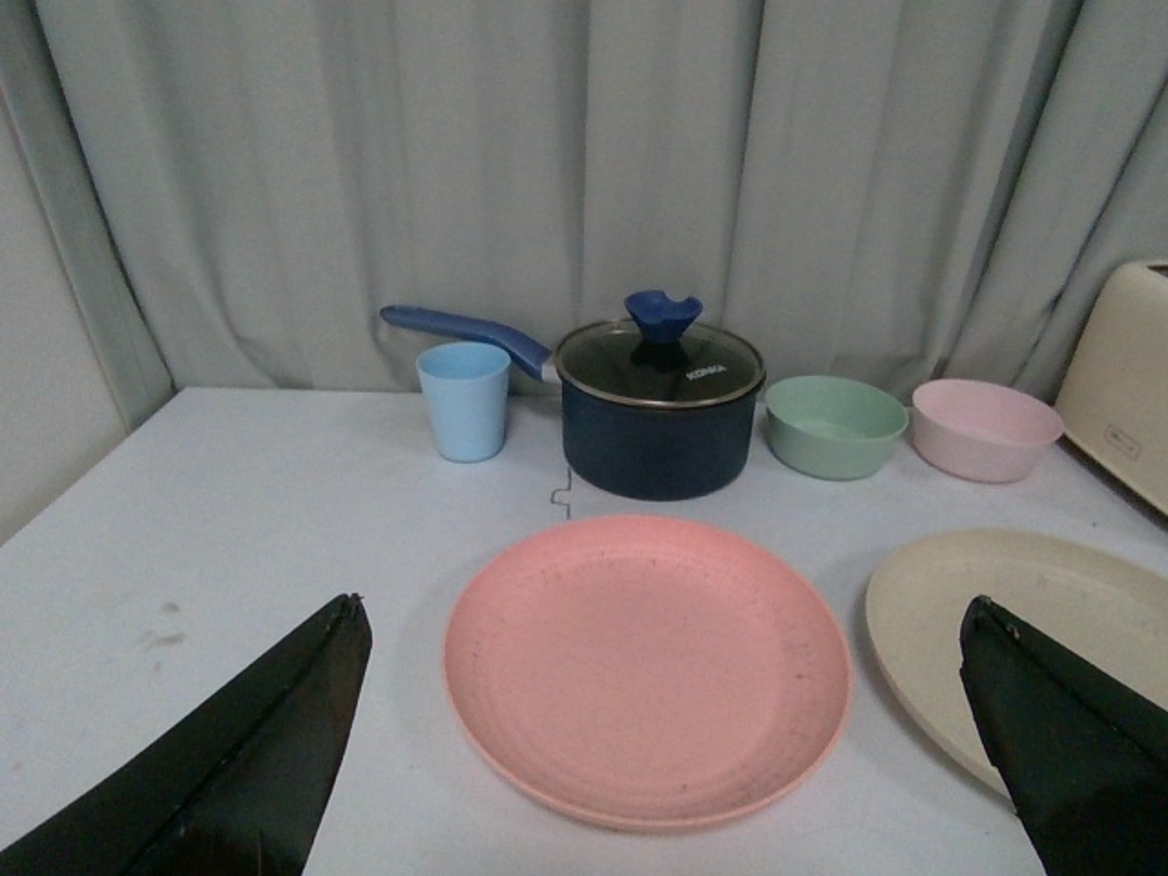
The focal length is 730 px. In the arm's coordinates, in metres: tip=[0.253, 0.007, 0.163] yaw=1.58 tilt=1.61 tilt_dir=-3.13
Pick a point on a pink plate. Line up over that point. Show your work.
Pink plate: pixel (646, 663)
Going straight down, the gripper lands: below the picture
Gap right in the picture ≈ 0.037 m
Gap up in the picture ≈ 0.244 m
Picture right, in the arm's axes = (cos(yaw), sin(yaw)) = (cos(1.58), sin(1.58)) = (-0.009, 1.000)
Picture up, in the arm's axes = (-sin(yaw), cos(yaw)) = (-1.000, -0.009)
Move = gap right · picture right + gap up · picture up = 0.037 · (-0.009, 1.000) + 0.244 · (-1.000, -0.009) = (-0.244, 0.035) m
New position = tip + move = (0.253, 0.007) + (-0.244, 0.035) = (0.009, 0.042) m
Length of the move = √((-0.244)² + 0.035²) = 0.246 m
Already lined up (within 0.02 m)? 0.246 ≥ 0.02, so no
